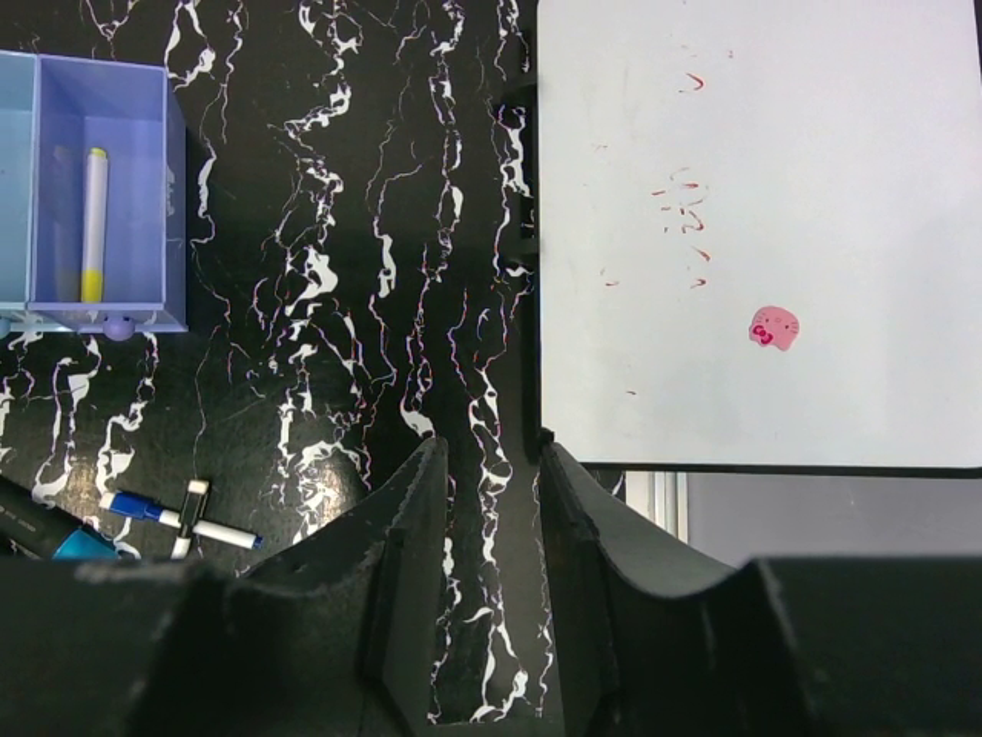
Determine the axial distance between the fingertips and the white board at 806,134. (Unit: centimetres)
approx. 26.8 cm
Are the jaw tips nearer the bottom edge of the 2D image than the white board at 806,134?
yes
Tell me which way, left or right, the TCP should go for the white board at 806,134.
right
